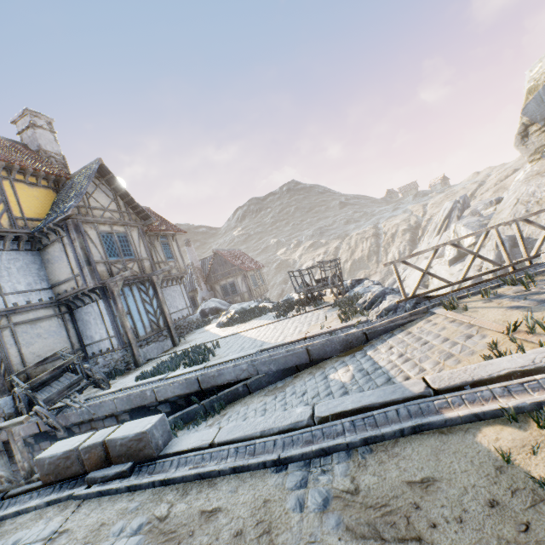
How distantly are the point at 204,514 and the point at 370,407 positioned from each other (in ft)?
6.82

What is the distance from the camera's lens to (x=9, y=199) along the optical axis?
11.2 m

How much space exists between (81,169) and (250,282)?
56.0 feet

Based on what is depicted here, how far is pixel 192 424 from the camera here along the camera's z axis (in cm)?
699

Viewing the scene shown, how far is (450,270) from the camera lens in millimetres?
30125

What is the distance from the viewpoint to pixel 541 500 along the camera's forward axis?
183cm

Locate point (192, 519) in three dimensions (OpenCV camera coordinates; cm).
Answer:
(-79, 243, 269)

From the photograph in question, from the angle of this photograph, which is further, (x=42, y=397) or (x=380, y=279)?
(x=380, y=279)

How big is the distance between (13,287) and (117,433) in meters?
10.7

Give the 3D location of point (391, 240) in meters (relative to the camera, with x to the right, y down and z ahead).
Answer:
(23.12, -6.21, 53.03)

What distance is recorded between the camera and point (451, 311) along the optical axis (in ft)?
18.0

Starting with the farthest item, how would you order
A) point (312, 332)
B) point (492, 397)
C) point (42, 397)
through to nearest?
point (42, 397) > point (312, 332) > point (492, 397)

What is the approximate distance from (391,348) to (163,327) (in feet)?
41.0

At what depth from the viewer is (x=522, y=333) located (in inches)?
149

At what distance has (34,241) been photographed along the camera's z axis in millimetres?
11883

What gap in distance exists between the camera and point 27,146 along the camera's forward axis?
588 inches

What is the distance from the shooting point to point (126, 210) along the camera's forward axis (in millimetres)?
14727

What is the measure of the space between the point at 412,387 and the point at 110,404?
8.47 meters

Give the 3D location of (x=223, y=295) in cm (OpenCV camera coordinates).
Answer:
(-499, 238, 2775)

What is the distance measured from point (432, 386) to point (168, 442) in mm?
3695

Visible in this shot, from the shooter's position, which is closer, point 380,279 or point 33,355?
point 33,355

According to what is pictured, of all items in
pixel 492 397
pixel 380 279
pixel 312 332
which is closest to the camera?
pixel 492 397

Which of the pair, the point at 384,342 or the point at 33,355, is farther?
the point at 33,355
